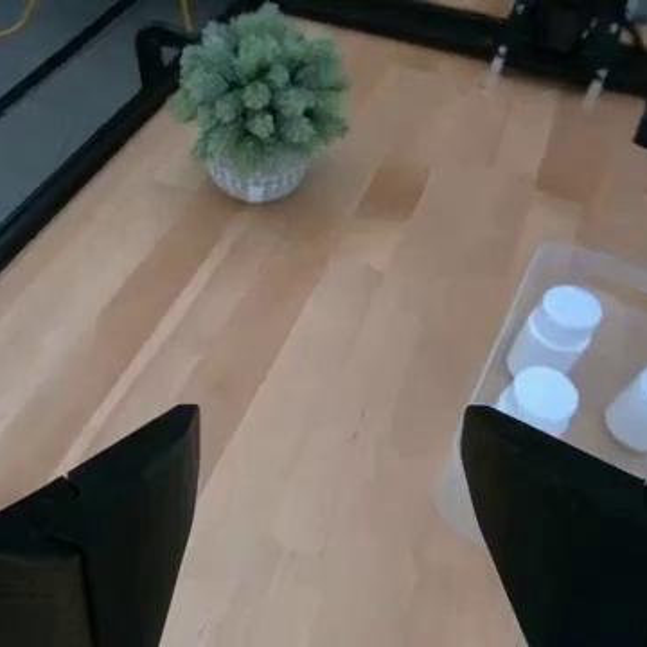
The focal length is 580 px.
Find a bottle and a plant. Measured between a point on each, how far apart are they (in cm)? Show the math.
Bottle: at (556, 333), depth ≈ 37.8 cm
Plant: at (261, 96), depth ≈ 44.2 cm
Gap in the image plane ≈ 26.4 cm
Depth gap = 44.2 - 37.8 = 6.4 cm
Distance = √(gap in the image plane² + depth gap²) = √(26.4² + 6.4²) = 27.2 cm
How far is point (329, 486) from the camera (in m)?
0.38
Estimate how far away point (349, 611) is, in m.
0.34
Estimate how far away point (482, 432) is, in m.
0.09
